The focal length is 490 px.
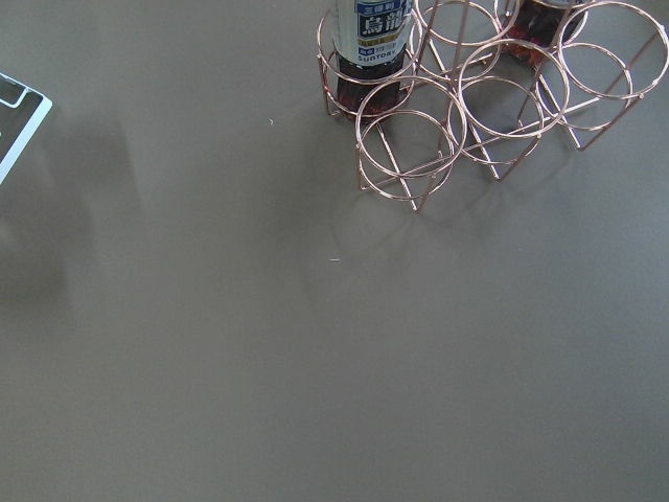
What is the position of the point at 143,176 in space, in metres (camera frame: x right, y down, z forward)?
(-0.202, -0.082, 0.513)

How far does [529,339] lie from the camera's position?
0.460 meters

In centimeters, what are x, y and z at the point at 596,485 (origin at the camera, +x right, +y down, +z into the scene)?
(23.4, 20.8, 43.3)

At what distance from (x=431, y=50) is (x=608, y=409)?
39.6 cm

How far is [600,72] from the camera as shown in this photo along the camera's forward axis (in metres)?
0.506

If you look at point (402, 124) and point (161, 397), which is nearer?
point (161, 397)

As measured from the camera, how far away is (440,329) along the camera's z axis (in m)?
0.467

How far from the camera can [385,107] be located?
464 mm

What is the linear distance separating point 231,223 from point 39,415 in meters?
0.265

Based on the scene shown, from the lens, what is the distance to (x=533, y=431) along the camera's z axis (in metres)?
0.445

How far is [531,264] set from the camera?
1.552 ft

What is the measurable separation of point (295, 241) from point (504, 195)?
0.705 ft

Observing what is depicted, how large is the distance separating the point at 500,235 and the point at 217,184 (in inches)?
11.46

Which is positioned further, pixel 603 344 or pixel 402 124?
pixel 402 124

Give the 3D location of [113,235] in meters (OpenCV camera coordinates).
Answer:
(-0.229, -0.019, 0.503)

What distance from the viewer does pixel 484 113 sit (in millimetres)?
505

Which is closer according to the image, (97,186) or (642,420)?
(642,420)

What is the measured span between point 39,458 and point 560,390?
19.66 inches

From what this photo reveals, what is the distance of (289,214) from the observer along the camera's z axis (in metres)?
0.496

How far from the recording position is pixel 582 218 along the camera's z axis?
478 mm

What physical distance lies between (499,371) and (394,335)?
0.103m
